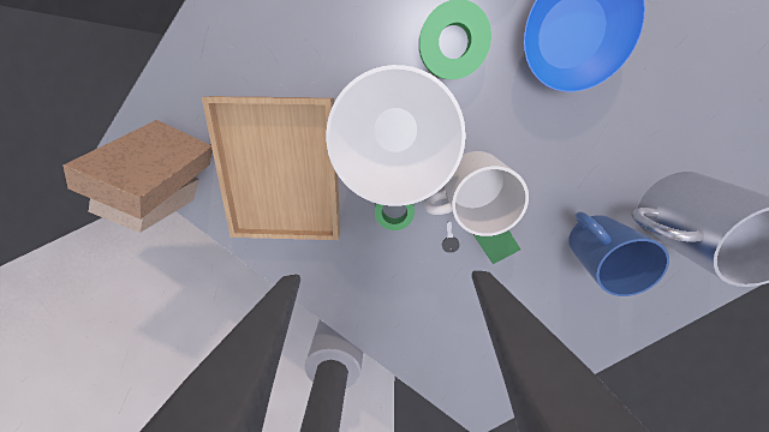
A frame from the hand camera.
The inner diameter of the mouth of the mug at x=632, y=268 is 0.068 m.
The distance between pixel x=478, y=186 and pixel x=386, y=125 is 0.134 m.
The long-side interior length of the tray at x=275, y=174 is 0.159 m.
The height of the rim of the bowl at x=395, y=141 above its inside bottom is 0.068 m.
